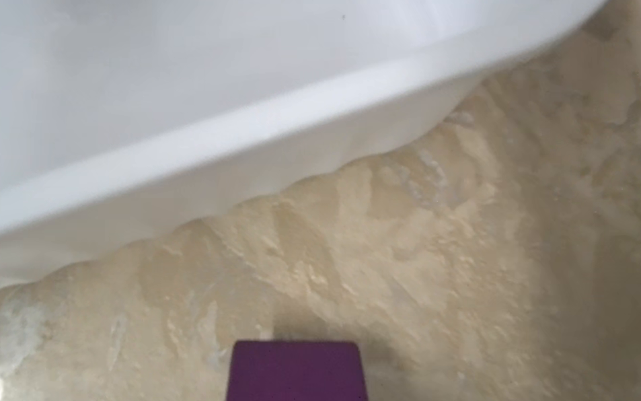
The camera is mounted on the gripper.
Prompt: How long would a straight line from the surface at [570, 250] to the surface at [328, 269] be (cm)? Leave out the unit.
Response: 7.0

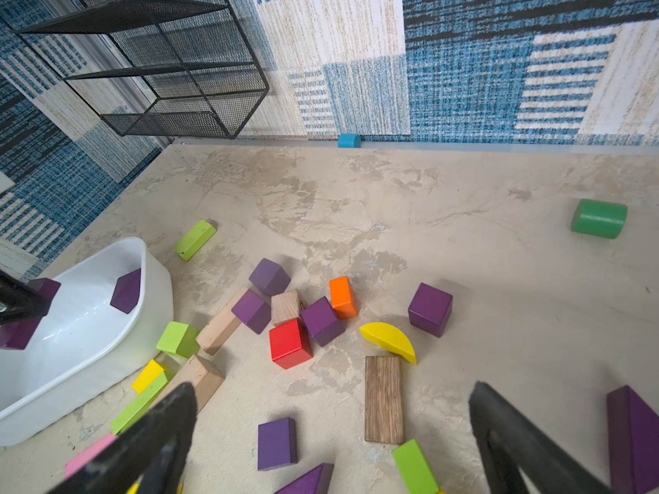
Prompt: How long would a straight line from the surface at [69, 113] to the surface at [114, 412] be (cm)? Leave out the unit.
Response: 59.4

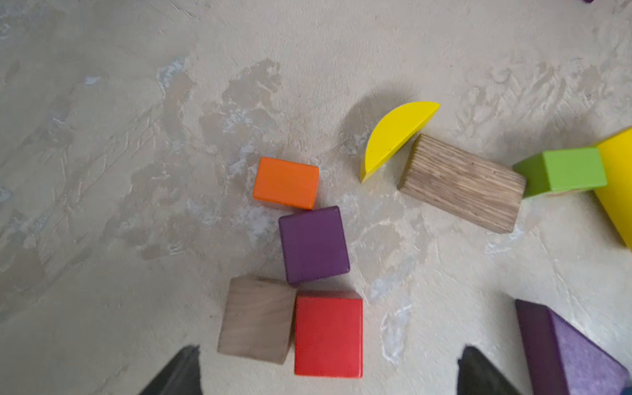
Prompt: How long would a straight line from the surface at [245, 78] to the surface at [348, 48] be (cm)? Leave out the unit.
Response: 6.2

